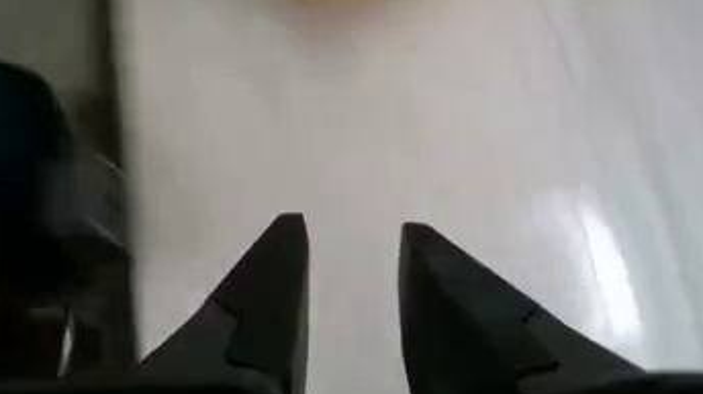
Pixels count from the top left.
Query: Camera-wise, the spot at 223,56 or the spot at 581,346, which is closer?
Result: The spot at 581,346.
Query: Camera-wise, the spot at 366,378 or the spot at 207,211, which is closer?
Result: The spot at 366,378.
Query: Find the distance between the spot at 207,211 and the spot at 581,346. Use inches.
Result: ~12.1 inches.
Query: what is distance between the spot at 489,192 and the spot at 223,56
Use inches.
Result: ~7.0 inches.
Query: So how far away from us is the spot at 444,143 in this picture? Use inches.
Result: ~14.1 inches.
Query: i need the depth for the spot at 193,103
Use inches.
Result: ~15.2 inches.
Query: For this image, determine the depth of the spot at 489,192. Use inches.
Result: ~13.5 inches.
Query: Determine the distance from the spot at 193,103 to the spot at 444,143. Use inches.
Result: ~5.9 inches.
